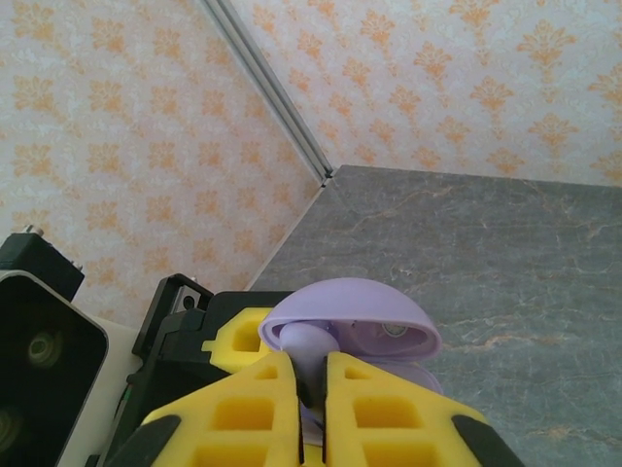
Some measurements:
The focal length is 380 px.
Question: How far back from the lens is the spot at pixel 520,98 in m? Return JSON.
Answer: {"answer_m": 0.505}

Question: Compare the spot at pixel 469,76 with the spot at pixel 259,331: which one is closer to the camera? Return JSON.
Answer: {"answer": "spot at pixel 259,331"}

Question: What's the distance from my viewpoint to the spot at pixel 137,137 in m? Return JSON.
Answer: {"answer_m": 0.639}

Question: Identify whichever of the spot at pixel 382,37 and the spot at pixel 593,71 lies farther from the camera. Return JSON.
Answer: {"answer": "spot at pixel 382,37"}

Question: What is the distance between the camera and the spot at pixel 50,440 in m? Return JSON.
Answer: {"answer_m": 0.093}

